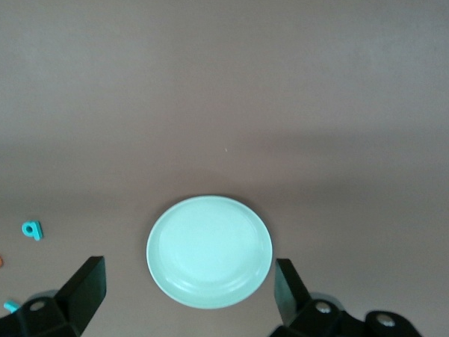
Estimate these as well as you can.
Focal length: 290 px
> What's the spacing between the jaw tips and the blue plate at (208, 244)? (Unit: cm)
Close to 32 centimetres.
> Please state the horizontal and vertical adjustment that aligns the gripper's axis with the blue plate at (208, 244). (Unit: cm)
You'd move 1 centimetre right and 12 centimetres down.
